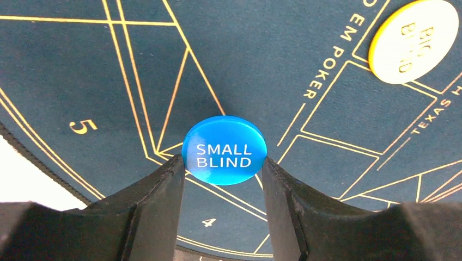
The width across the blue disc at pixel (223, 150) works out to 4.9 cm.
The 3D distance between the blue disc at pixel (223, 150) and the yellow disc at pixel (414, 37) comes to 13.4 cm.
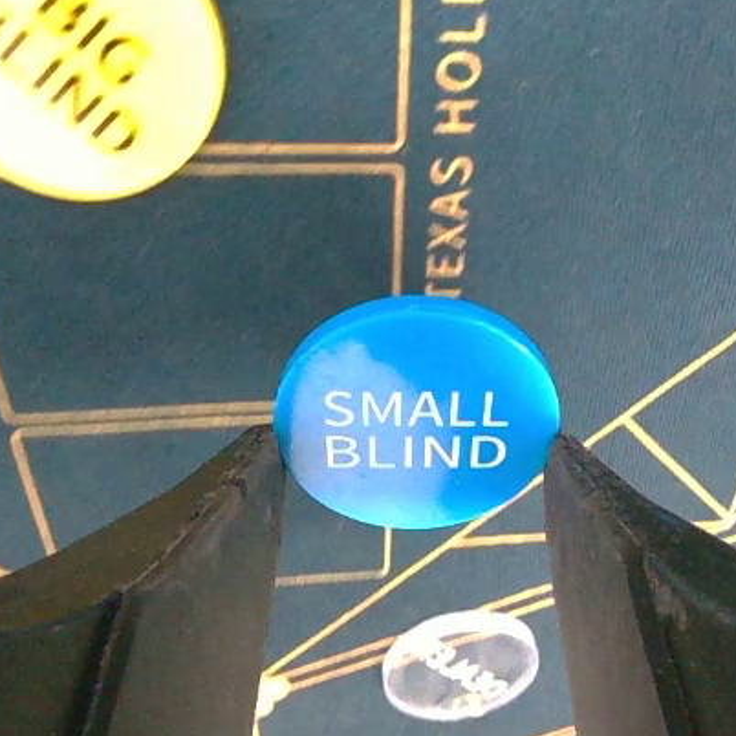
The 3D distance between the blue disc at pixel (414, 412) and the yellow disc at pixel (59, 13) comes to 8.8 cm.
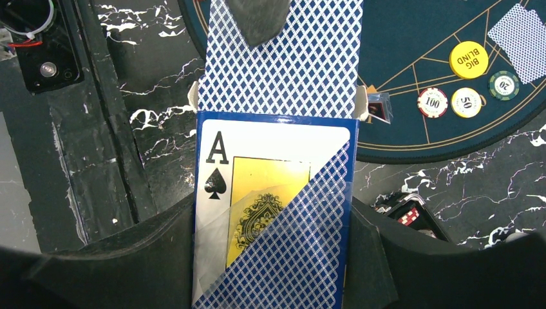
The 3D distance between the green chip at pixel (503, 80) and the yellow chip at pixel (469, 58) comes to 5.5 cm.
